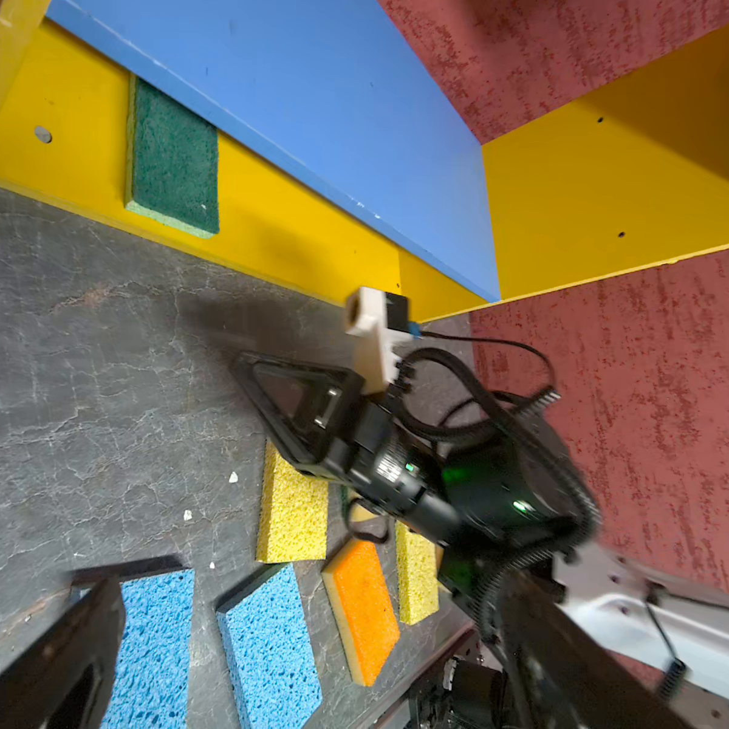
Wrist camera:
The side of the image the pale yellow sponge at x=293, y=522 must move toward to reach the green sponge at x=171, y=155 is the left.
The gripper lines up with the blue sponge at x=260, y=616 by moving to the left.
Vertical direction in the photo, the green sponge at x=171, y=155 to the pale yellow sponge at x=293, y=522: down.
